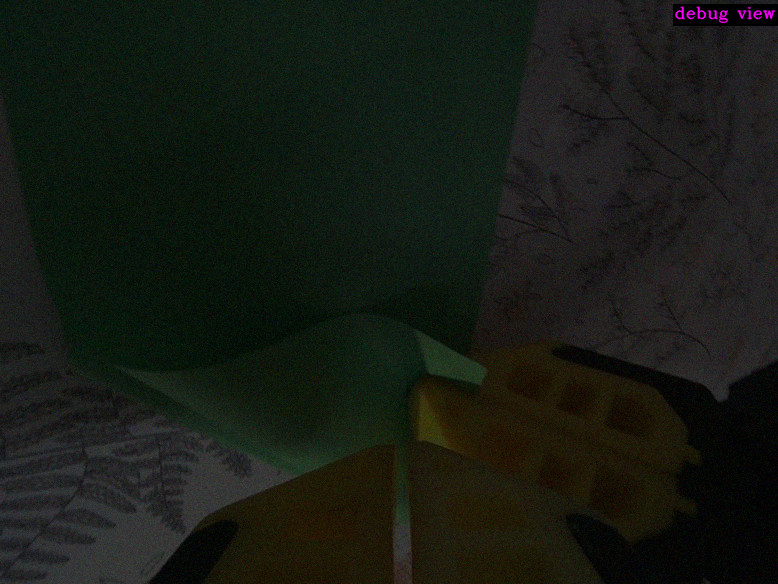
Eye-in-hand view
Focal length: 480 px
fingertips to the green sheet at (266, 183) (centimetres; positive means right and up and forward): [-3, 5, 2]
